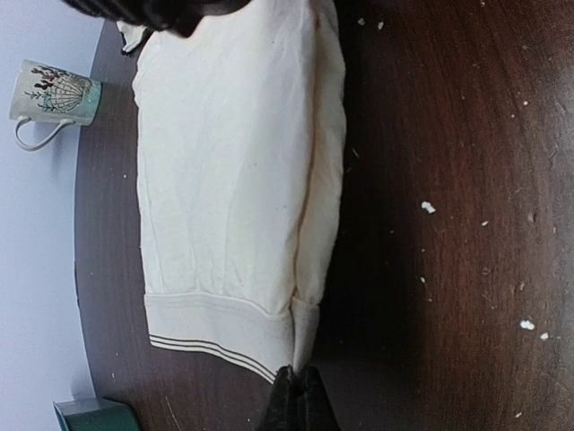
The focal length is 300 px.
Comparing how far the point at (95,348) and the point at (193,171) are from the camera, the nearer is the point at (193,171).
From where the picture was taken, the point at (431,11) is about 0.09 m away.
Of the pair the point at (131,280) and the point at (412,403), the one farther out is the point at (131,280).
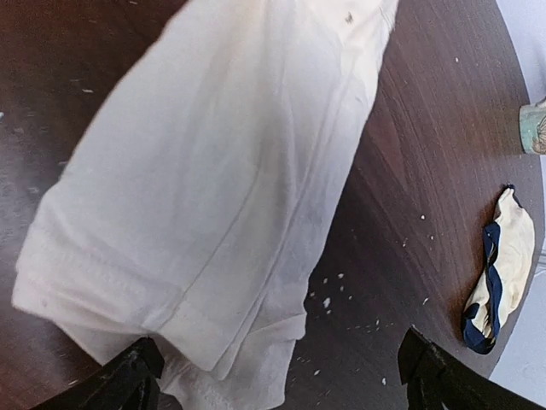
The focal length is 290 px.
Comparing how far the point at (424,187) and the point at (374,136) are from the camera, the nearer is the point at (374,136).
From where the picture was taken, the point at (412,110) is about 0.17 m away.
Of the pair the point at (349,262) and the point at (450,182), the one farther out is the point at (450,182).
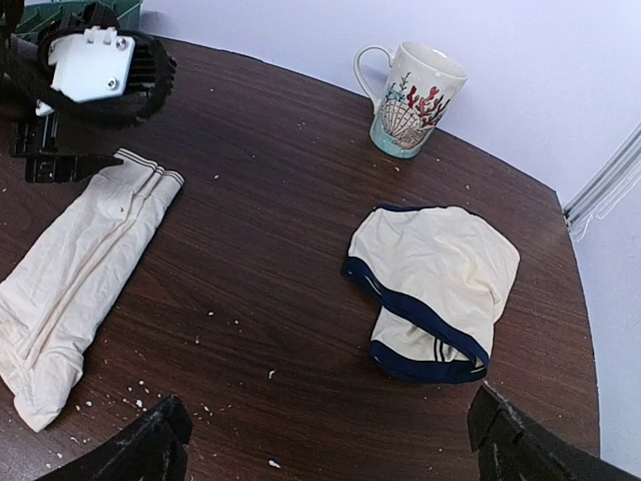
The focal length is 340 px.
Comparing how far the point at (285,368) and the point at (537,362) are from the camera, the nearer is the point at (285,368).
From where the picture was taken, the point at (572,299) is about 0.38 m away.
Of the pair the point at (157,143) and the point at (581,107), the one farther out is the point at (581,107).
